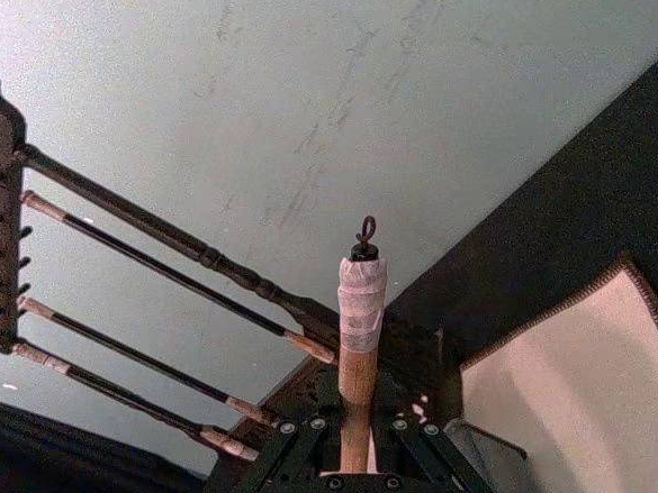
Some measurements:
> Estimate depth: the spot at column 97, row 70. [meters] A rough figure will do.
~0.40 meters
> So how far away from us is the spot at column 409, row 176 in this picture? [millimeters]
~412 millimeters
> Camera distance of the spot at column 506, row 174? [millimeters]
~391 millimeters
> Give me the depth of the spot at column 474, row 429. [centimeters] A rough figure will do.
~23 centimeters
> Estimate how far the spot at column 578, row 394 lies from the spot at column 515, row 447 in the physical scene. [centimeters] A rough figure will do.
~4 centimeters
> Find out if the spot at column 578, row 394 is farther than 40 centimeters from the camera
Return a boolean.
False
